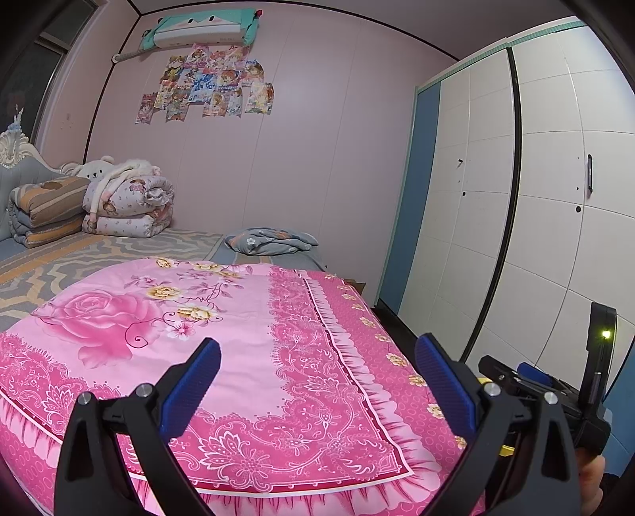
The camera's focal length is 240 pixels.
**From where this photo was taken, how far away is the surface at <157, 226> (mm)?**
1416 mm

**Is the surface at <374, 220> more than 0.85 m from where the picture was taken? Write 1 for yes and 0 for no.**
1

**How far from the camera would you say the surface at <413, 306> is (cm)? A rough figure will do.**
155 cm

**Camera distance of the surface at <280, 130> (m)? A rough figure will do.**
1.63 m

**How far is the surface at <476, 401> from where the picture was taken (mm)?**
60 mm

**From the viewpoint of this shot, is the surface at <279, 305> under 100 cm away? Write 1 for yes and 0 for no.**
1

